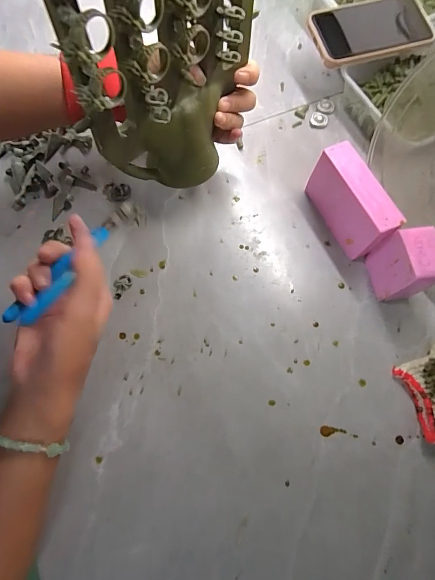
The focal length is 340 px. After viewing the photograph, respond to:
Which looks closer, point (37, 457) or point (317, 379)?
point (37, 457)

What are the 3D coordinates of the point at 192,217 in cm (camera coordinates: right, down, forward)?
(-3.0, -8.7, 40.6)

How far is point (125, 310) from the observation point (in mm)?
360

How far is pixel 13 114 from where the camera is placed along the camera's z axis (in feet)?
1.090

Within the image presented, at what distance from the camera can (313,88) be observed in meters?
0.487

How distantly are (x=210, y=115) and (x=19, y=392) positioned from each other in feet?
0.986

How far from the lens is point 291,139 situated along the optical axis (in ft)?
1.493

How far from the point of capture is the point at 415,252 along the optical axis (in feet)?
1.087

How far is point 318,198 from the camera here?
1.321 feet

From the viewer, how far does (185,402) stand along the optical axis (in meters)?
0.333

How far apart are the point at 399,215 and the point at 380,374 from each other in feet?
0.525

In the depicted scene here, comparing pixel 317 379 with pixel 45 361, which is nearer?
pixel 45 361

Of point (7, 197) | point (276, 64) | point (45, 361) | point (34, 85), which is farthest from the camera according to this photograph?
point (276, 64)

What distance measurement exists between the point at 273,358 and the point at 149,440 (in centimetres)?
14.8

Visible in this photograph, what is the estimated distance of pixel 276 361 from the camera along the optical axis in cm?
35.4

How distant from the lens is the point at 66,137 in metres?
0.422

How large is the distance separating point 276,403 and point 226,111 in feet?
0.980

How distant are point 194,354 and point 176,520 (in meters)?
0.148

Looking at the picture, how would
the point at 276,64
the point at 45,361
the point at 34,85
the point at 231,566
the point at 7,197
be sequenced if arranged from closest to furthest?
the point at 45,361
the point at 231,566
the point at 34,85
the point at 7,197
the point at 276,64

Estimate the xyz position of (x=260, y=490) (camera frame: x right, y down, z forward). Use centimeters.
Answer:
(3.9, 18.5, 31.0)

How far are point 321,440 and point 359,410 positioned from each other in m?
0.050

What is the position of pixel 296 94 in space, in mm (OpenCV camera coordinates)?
(107, -267, 479)
